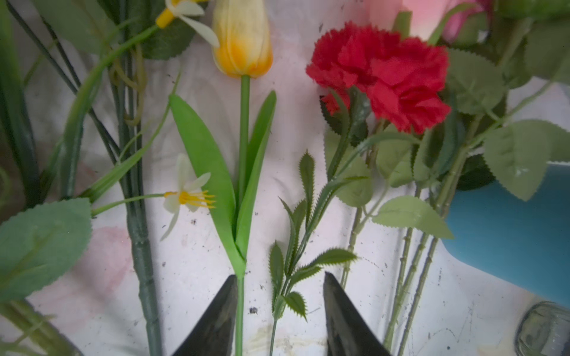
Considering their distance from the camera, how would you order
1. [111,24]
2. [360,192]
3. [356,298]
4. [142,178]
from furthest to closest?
1. [356,298]
2. [360,192]
3. [142,178]
4. [111,24]

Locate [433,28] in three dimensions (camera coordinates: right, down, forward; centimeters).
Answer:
(8.7, -7.7, 11.3)

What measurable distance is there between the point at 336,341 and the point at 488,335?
1.110 ft

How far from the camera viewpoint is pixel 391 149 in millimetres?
144

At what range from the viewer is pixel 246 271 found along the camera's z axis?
0.14 m

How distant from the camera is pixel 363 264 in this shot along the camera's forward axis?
177 mm

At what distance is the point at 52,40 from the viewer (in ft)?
0.29

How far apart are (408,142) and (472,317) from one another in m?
0.26

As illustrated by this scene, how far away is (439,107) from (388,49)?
3.4 cm

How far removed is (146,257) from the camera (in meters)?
0.11

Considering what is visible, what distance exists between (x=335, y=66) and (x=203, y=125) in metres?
0.07

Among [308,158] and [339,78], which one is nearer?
[339,78]

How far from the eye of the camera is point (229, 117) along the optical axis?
123 millimetres

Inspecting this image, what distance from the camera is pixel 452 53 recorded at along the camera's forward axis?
0.12 m

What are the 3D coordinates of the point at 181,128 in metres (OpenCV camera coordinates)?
(-0.050, -0.021, 0.102)

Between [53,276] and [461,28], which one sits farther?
[461,28]

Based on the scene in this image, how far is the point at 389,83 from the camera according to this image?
8.7cm
